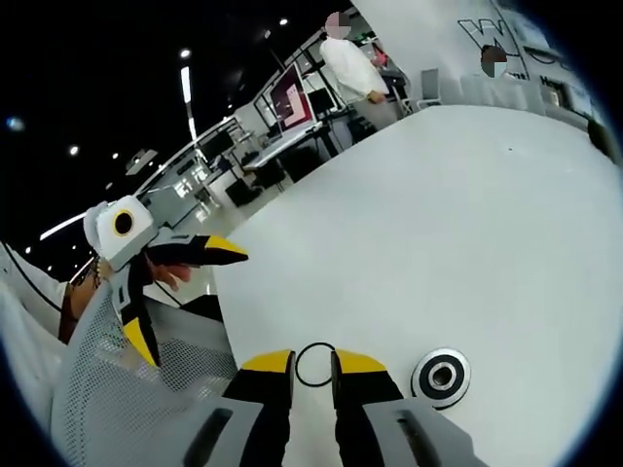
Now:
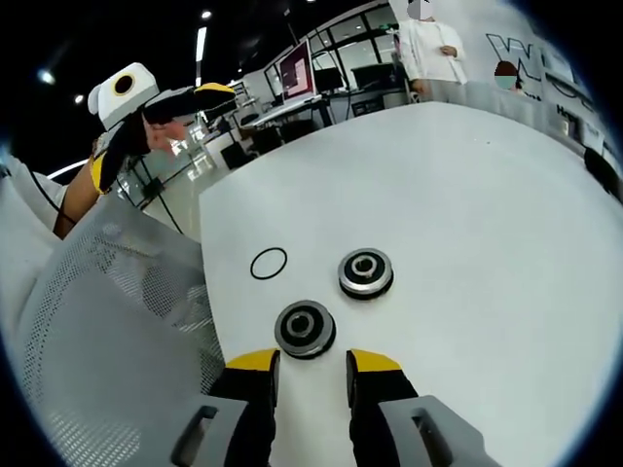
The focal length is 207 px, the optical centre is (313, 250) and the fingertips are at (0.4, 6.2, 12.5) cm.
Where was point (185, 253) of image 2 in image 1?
[202, 333]
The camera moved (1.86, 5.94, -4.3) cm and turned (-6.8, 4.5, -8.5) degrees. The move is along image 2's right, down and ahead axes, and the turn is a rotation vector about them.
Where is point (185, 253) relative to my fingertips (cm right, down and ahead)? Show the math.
Match in image 1: (202, 333)
Lens distortion: too large to triangulate
Estimated depth: about 27.6 cm
Right of the camera: about -19.8 cm
Down from the camera: about 0.5 cm
From the fingertips = (right, down, depth) - fingertips = (-19.8, 0.5, 27.6) - (0.4, 6.2, 12.5) = (-20.2, -5.7, 15.1) cm
Is that point where the fingertips would close? no
